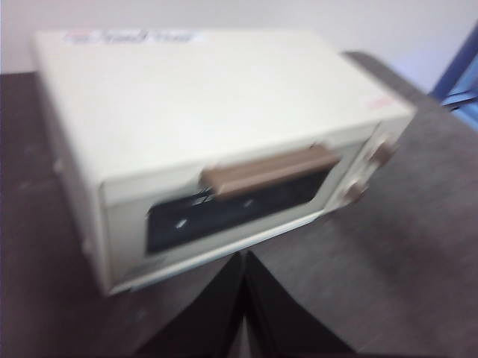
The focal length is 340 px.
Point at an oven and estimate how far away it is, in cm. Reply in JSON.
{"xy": [225, 127], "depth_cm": 28.5}
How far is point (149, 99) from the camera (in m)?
0.28
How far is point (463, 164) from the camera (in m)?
0.74
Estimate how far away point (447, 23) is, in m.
1.12
